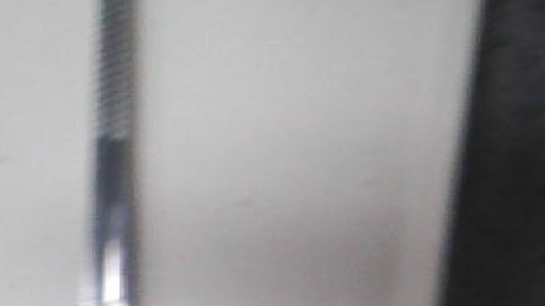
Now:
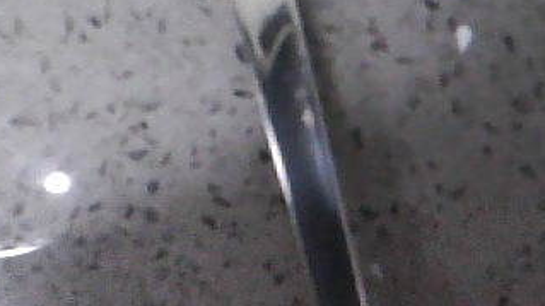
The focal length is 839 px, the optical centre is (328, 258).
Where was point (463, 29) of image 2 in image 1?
out of view
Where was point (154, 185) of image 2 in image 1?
out of view
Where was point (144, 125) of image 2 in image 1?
out of view
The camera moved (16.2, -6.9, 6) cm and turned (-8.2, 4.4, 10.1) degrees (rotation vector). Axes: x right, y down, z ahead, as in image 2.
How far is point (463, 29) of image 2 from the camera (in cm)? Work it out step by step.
Match in image 1: out of view, so can't triangulate
Depth by eye ≈ 12.4 cm
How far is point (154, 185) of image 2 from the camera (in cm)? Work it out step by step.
Match in image 1: out of view, so can't triangulate
Depth by eye ≈ 12.6 cm
